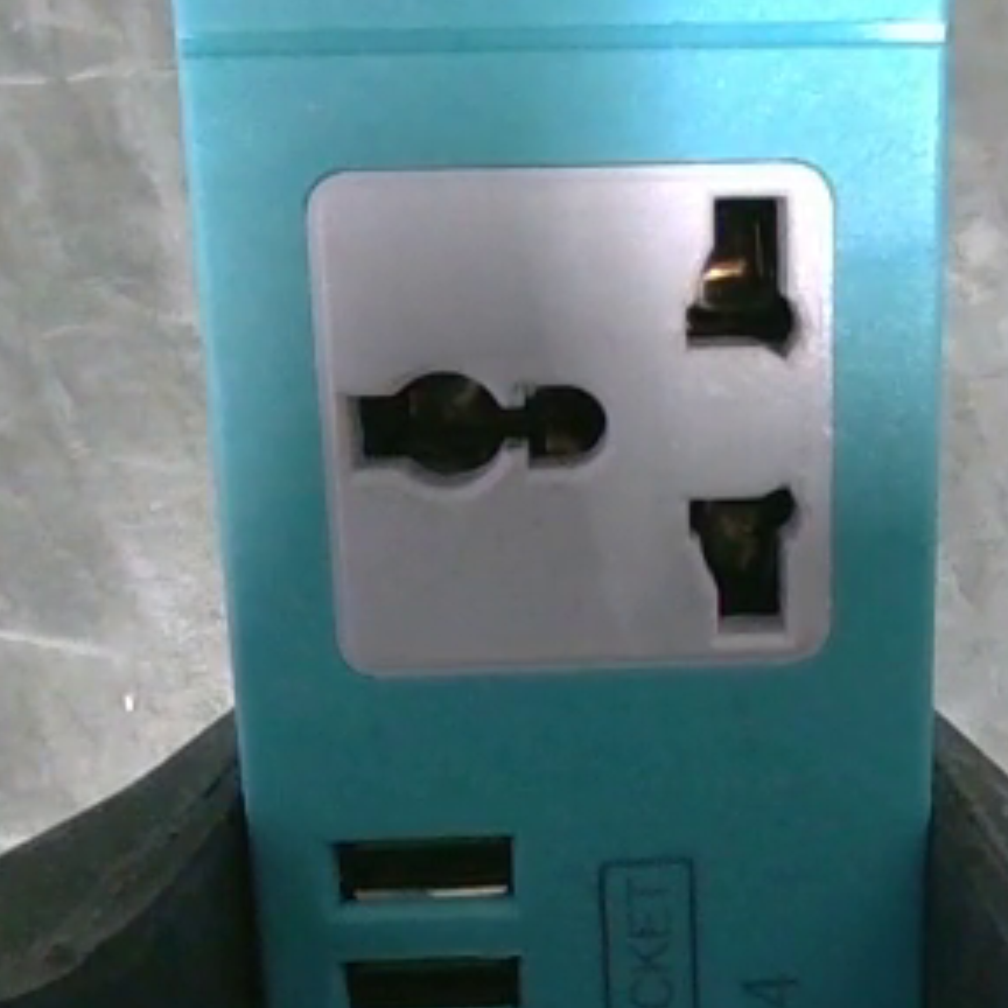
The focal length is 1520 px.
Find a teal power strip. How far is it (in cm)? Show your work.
Pixel: (565, 99)
Endpoints: (222, 521), (932, 521)
Size in the image = 932 - 222 = 710 px
True size ≈ 4.8 cm
Depth = focal length × true size / size in the image = 1520 × 4.8 / 710 = 10.3 cm
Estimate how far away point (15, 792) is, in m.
0.208
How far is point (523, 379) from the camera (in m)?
0.099
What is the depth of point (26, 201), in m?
0.192
